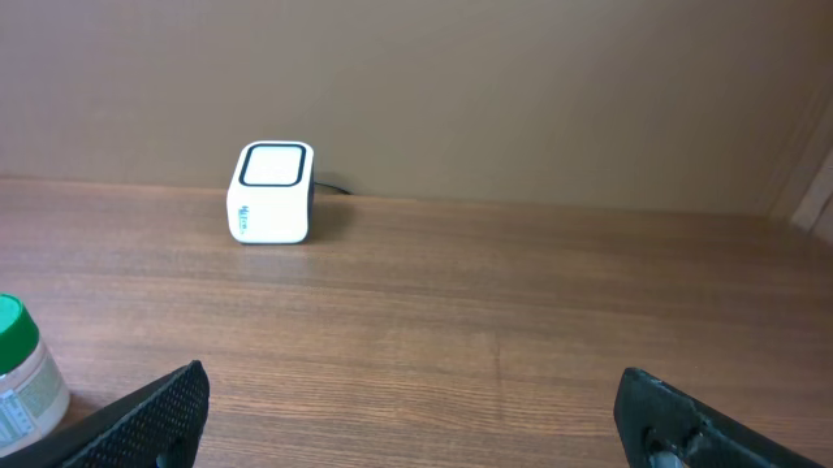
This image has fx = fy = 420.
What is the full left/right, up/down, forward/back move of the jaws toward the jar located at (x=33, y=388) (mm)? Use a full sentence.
Your fingertips get to the jar located at (x=33, y=388) if you move the hand 215 mm left, 108 mm down and 106 mm forward.
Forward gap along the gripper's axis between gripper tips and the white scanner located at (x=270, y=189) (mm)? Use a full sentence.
Depth-wise, along the approach, the white scanner located at (x=270, y=189) lies in front of the fingers by 384 mm.
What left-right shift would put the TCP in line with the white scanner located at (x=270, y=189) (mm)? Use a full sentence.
The lateral move that lines the hand up with the white scanner located at (x=270, y=189) is 165 mm left.
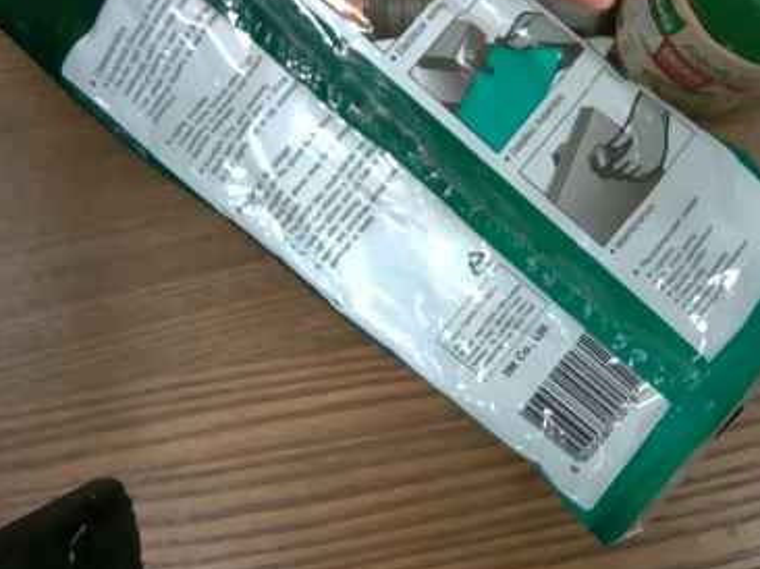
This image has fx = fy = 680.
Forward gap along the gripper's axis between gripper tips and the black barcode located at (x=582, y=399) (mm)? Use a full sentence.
Depth-wise, along the approach, the black barcode located at (x=582, y=399) lies in front of the fingers by 118 mm.
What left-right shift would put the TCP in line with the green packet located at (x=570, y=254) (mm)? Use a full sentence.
The lateral move that lines the hand up with the green packet located at (x=570, y=254) is 36 mm right.
